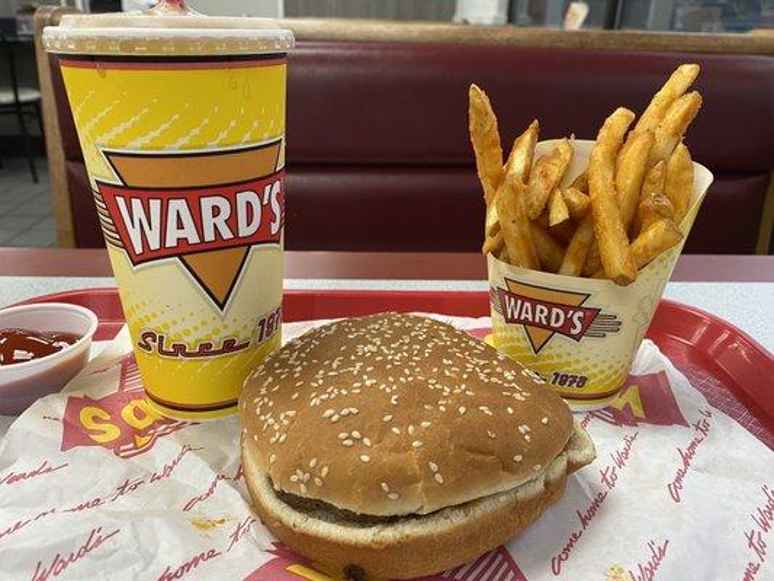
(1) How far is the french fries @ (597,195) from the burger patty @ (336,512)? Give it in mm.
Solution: 170 millimetres
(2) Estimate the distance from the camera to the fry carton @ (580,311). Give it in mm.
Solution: 436 millimetres
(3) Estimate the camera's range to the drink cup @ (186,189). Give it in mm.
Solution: 380 millimetres
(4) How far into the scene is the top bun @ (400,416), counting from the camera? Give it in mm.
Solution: 371 millimetres
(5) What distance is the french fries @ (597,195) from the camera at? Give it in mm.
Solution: 421 millimetres
